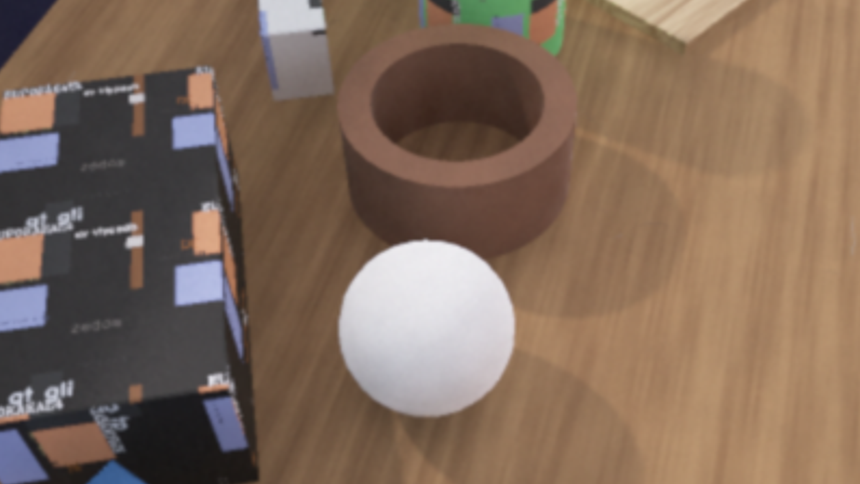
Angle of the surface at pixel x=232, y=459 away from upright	0 deg
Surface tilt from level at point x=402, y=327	37 deg
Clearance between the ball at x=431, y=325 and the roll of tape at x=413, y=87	2.8 cm
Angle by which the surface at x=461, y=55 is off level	88 deg
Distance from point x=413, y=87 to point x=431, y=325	16.7 cm
